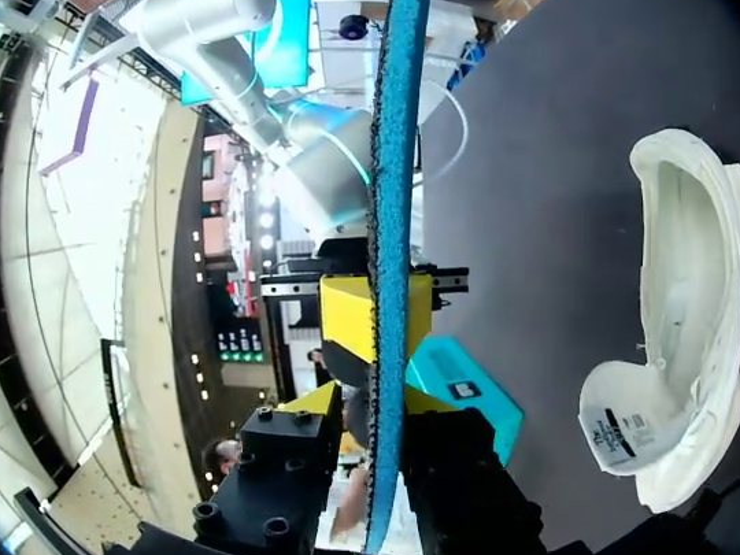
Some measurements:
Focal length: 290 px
Depth estimate for the point at x=140, y=369, please. I need it in m.
=> 4.02
What's the distance from my viewpoint to the point at x=250, y=335 (m)?
=> 6.53
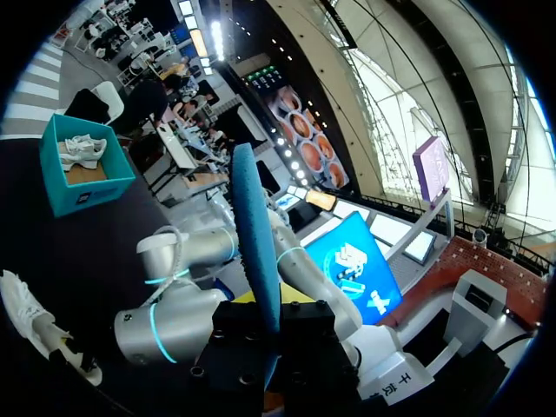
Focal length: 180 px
Depth estimate for the point at x=284, y=154, please. I need it in m.
=> 6.68
What's the distance from my viewpoint to the point at x=332, y=188 (m)?
=> 6.58
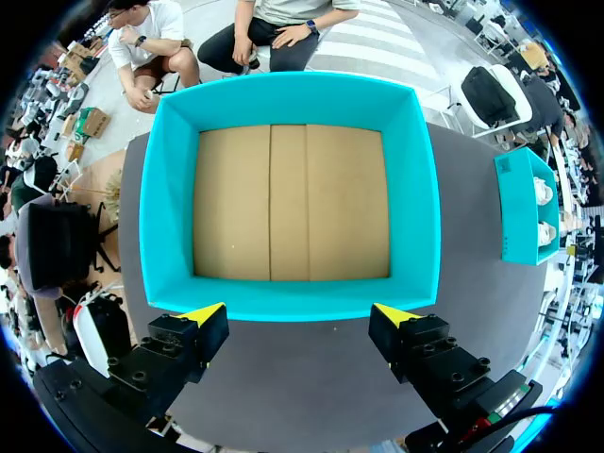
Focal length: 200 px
Depth estimate for the point at x=317, y=318, please. I need it in m.
=> 0.20
What's the distance from my viewpoint to the point at x=378, y=202 (m)?
=> 0.33
